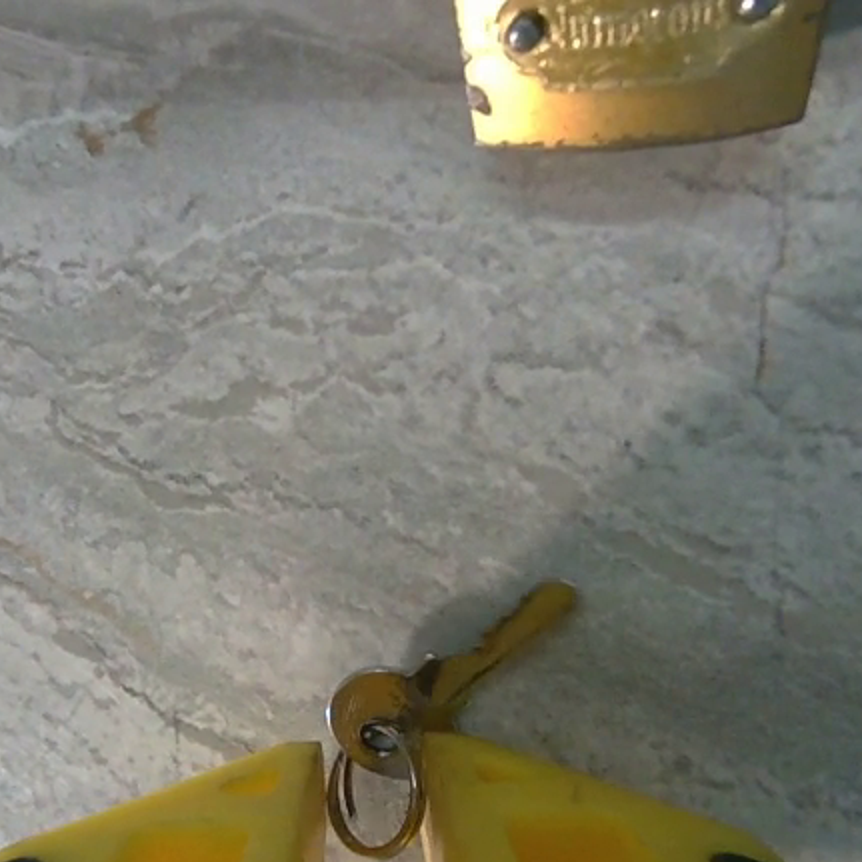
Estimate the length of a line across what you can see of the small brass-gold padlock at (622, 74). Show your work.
Physical size ≈ 2.9 cm
Edges: (467, 74), (813, 74)
Size in pixels = 813 − 467 = 346 px
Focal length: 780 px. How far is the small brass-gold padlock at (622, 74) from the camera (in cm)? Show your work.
Distance from the camera = focal length × physical size / size in pixels = 780 × 2.9 / 346 = 6.5 cm
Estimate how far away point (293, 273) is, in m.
0.091
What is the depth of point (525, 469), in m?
0.086
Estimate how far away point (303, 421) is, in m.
0.093
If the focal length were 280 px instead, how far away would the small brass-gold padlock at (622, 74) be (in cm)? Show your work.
Distance from the camera = focal length × physical size / size in pixels = 280 × 2.9 / 346 = 2.3 cm
